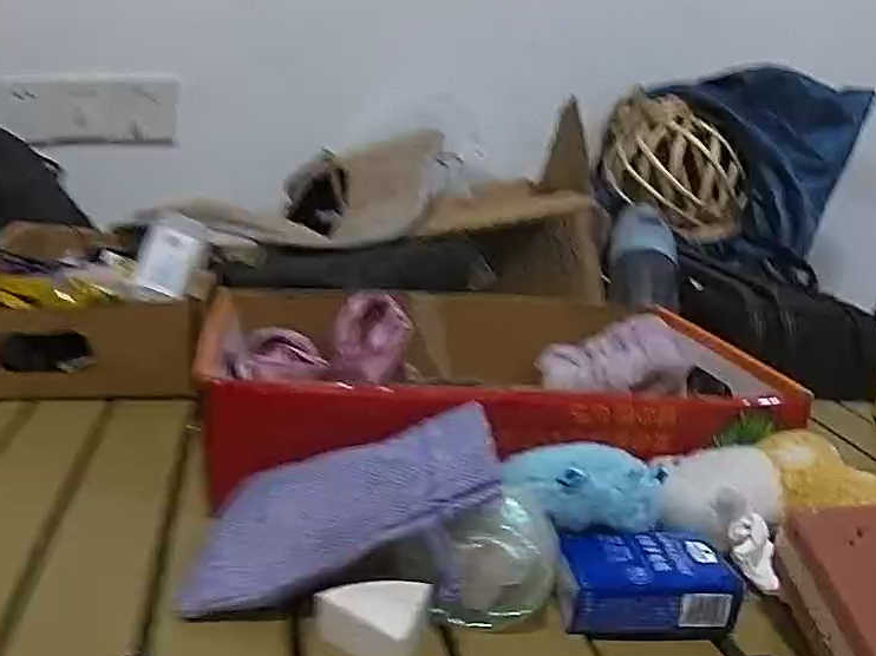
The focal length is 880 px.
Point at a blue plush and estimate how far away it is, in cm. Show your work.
Position in the image: (581, 484)
Endpoints: (581, 444), (581, 531)
Size in pixels = 531 - 444 = 87 px
True size ≈ 3.8 cm
Depth = focal length · true size / size in pixels = 880 · 3.8 / 87 = 38.4 cm
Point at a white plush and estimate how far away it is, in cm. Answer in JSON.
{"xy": [723, 487], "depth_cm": 40.2}
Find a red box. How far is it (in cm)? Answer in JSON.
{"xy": [516, 417], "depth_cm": 42.7}
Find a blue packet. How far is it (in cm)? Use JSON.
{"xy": [646, 594], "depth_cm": 34.6}
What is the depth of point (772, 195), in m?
1.030
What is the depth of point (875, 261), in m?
1.326
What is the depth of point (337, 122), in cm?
110.4
